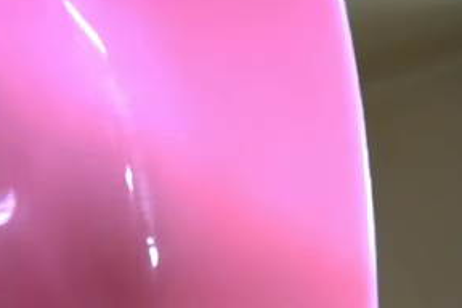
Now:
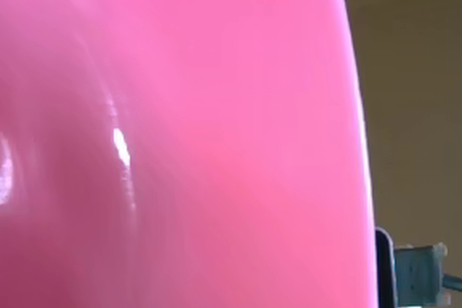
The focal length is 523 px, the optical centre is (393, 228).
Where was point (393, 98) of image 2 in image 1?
[439, 165]
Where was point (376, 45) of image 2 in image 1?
[417, 121]
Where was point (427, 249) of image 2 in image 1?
moved
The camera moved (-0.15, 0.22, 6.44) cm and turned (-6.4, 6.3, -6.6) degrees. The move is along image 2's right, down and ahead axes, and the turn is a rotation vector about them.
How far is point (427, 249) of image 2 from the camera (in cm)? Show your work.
In image 1: it moved, so can't triangulate
Depth by eye: about 18.6 cm
